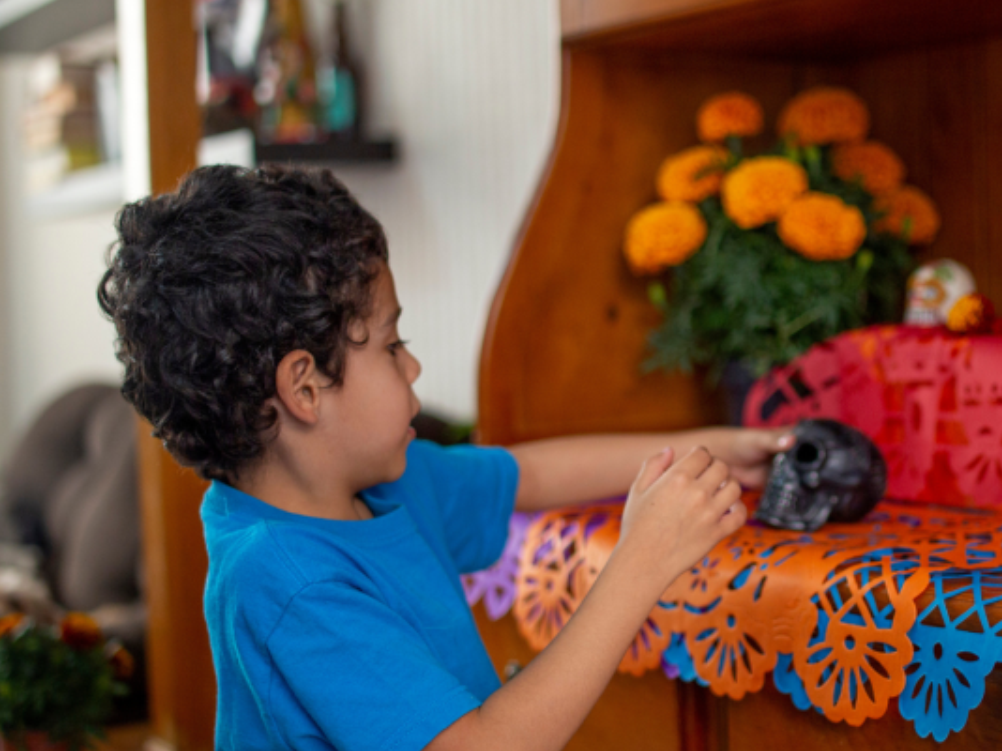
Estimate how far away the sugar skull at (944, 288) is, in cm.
123.1
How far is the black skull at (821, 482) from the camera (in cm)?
106.0
